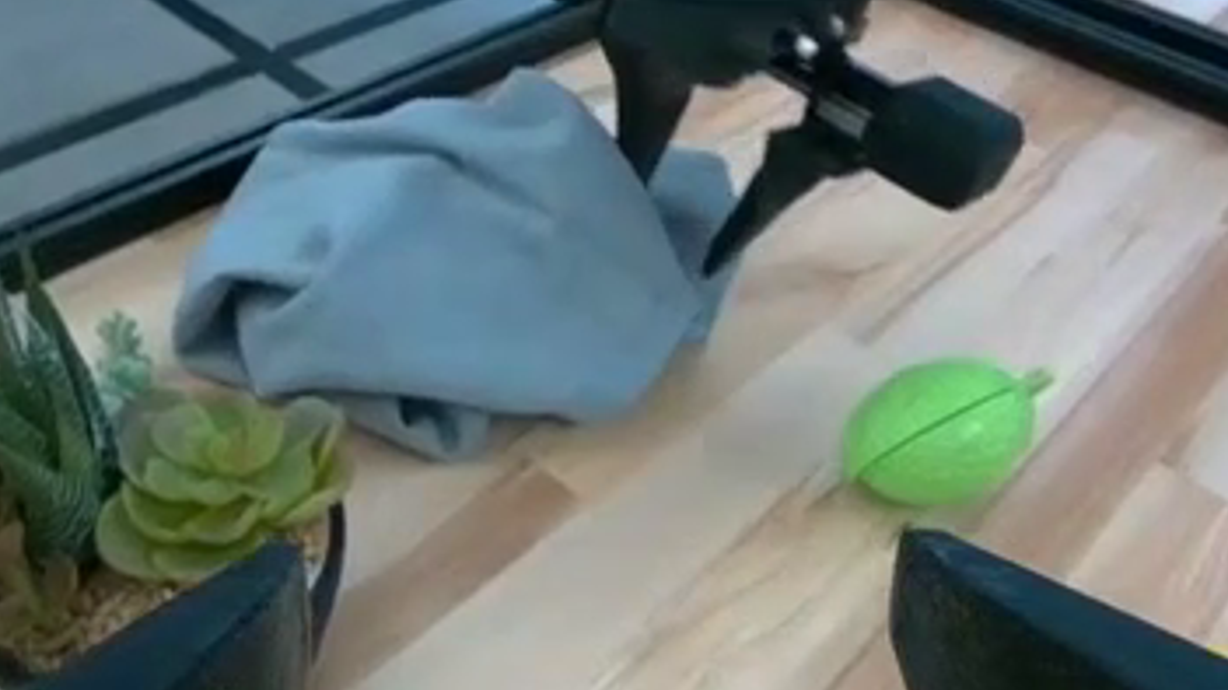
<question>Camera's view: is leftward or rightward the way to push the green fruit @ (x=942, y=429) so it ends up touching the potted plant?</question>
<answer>leftward</answer>
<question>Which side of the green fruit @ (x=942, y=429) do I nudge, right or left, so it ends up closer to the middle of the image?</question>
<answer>right</answer>
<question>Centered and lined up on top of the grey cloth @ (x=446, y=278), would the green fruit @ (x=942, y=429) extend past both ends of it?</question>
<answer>no</answer>
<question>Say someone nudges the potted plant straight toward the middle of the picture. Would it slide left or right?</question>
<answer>right</answer>
